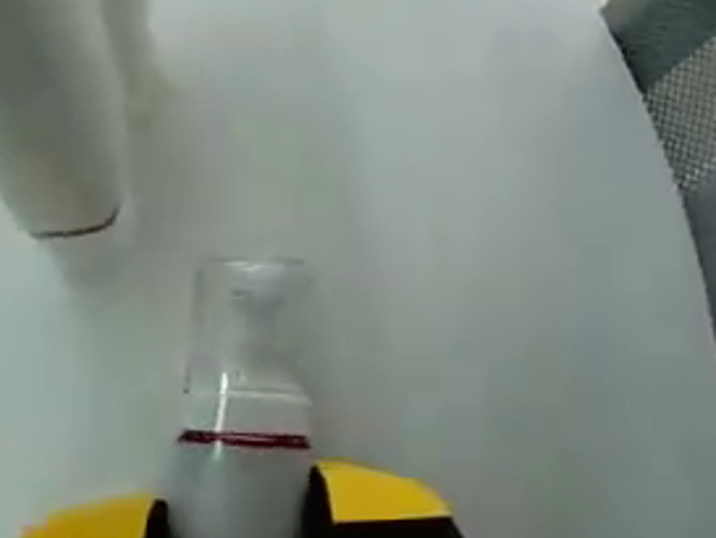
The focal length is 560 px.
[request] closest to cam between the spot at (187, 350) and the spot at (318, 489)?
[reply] The spot at (318, 489).
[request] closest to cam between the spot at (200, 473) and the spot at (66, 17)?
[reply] The spot at (66, 17).
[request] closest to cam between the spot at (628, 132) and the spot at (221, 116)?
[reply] The spot at (221, 116).
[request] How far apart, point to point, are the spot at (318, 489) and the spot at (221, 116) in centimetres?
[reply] Approximately 11.9 centimetres.
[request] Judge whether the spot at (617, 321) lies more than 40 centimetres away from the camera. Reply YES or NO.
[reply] NO.
